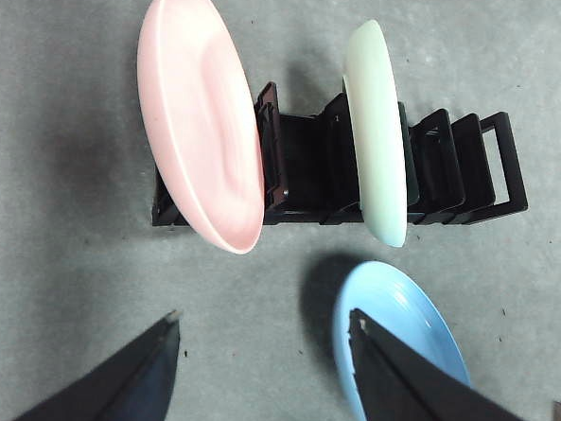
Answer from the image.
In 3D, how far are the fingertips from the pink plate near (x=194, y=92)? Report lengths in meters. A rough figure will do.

It's 0.26 m.

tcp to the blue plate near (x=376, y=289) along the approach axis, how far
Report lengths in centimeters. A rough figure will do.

29 cm or so.

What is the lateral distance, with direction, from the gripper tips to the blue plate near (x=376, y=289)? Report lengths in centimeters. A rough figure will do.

Roughly 12 cm right.

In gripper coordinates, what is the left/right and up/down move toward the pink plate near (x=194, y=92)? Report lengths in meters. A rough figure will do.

The gripper should go 0.06 m left and 0.05 m up.

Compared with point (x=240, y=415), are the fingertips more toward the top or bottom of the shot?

The fingertips are nearer the top of the shot than point (x=240, y=415).

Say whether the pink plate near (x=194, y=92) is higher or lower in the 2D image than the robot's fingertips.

In the 2D image, the pink plate near (x=194, y=92) appears higher than the robot's fingertips.

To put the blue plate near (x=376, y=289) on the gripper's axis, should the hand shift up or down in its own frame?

To aim directly at the blue plate near (x=376, y=289), the end effector must shift, in its own frame, down.

